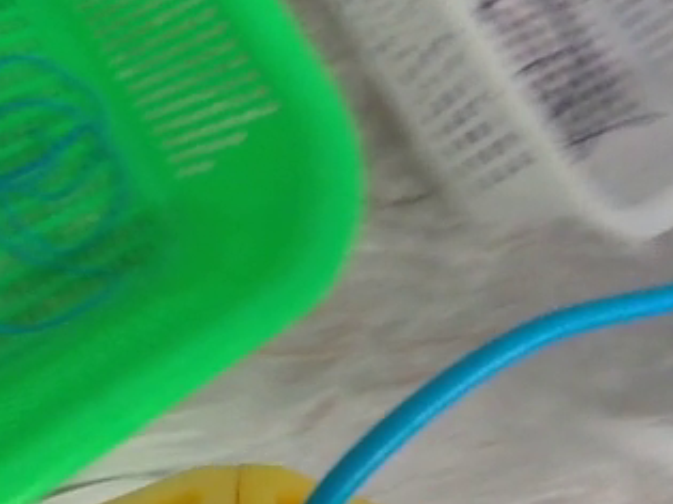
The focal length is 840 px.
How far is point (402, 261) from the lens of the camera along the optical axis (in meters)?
0.422

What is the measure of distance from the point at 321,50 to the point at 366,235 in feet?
0.338

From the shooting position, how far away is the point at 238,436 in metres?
0.352

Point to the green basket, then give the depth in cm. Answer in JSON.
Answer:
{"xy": [278, 92], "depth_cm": 30.5}

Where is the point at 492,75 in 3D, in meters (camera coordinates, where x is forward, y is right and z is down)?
(0.342, 0.061, -0.071)

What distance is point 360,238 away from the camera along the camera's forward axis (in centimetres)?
41.3

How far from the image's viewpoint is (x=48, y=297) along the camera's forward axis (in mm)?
324

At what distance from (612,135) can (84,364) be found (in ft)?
1.152

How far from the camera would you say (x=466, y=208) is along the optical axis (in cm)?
43.6

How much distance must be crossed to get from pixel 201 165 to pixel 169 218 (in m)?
0.030

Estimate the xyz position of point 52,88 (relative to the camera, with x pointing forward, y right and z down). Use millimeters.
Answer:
(349, -123, -71)

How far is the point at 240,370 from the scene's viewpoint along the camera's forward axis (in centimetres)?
36.2

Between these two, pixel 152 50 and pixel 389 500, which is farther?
pixel 389 500

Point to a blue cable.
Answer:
[535, 336]

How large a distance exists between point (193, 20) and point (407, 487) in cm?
22.3

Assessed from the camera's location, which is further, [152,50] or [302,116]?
[152,50]

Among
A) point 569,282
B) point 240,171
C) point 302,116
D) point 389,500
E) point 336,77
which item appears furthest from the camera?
point 569,282

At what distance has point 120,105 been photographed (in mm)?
357

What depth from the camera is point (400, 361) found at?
1.325 feet
